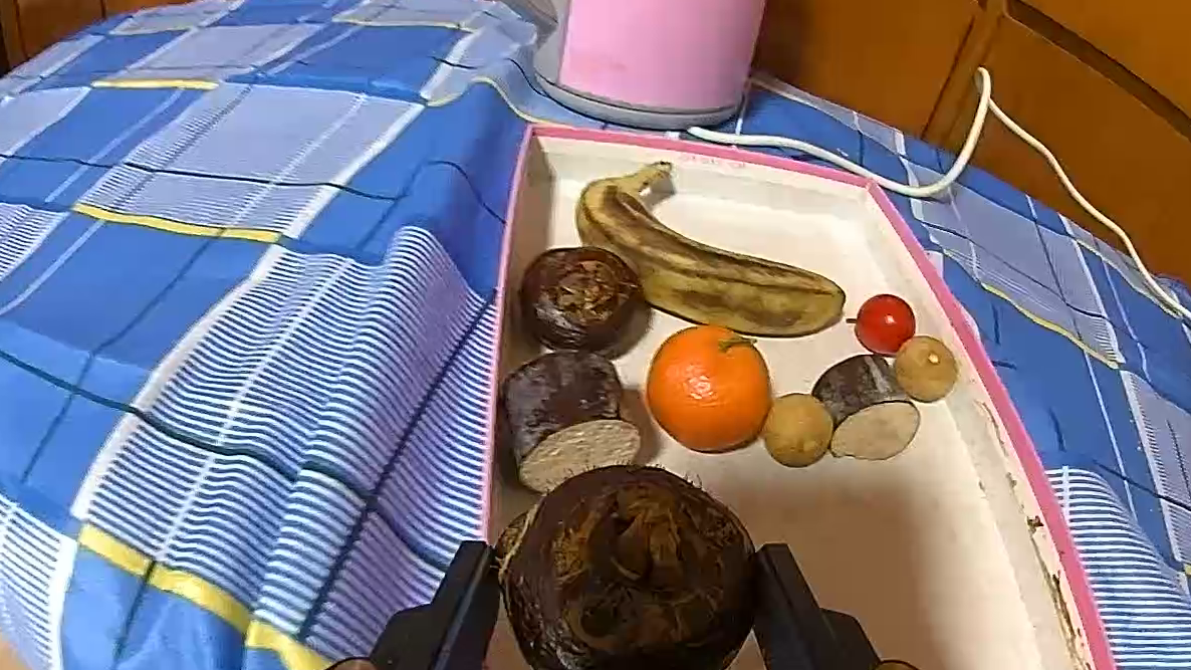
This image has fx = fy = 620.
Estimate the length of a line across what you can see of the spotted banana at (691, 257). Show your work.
Real size ≈ 10.8 cm
Edges: (588, 184), (801, 336)
Size in pixels = √((801 - 588)² + (336 - 184)²) = 262 px
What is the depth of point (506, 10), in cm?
45.3
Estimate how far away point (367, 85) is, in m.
0.34
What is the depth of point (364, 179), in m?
0.28
